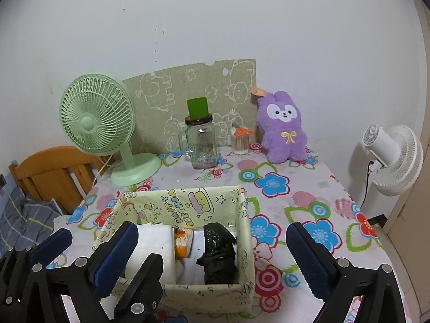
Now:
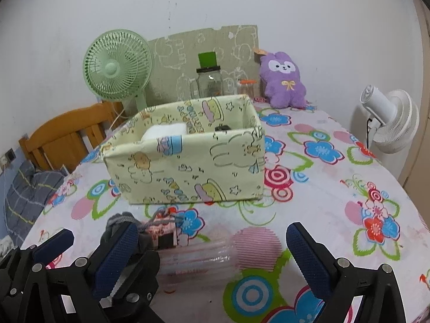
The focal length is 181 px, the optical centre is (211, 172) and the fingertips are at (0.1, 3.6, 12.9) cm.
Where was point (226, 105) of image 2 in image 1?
[216, 198]
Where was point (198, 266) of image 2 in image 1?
out of view
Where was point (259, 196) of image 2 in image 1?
[245, 310]
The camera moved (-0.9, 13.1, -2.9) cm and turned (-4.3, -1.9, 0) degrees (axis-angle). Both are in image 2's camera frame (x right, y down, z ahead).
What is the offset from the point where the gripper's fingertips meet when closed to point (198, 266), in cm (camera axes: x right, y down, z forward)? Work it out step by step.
In image 1: out of view, so can't triangulate
Depth ≈ 14.7 cm
Right of the camera ≈ -1.2 cm
Down from the camera ≈ 8.4 cm
Offset = (right, down, depth) - fingertips = (-1.2, 8.4, 14.7) - (0.1, 3.6, 12.9) = (-1.3, 4.8, 1.8) cm
Between the fingers? no
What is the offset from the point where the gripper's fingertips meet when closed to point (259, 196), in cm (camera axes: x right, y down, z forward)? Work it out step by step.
In image 1: (245, 310)
Lens distortion: too large to triangulate
Depth ≈ 21.7 cm
Right of the camera ≈ 5.9 cm
Down from the camera ≈ 3.0 cm
Offset = (right, down, depth) - fingertips = (5.9, 3.0, 21.7) - (0.1, 3.6, 12.9) = (5.8, -0.6, 8.8) cm
Between the fingers? no
